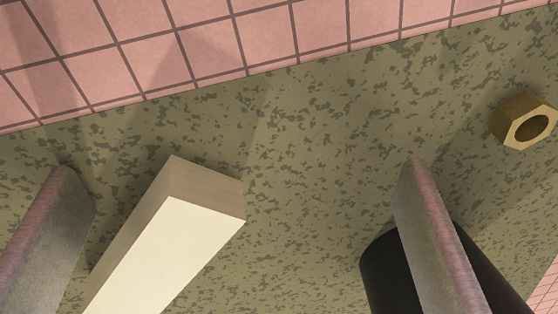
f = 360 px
For this image, determine the depth of the block located at <166, 240>. Roughly is fine. Answer: 11 cm.
How much distance separates the camera from the nut located at <519, 112>? Roughly is fine. Answer: 11 cm.
Which has more distance from the camera: the point at <8, 4> or the point at <238, 262>? Answer: The point at <238, 262>.
Compute the depth of the point at <438, 257> in camera coordinates. Roughly is fine. Answer: 8 cm.
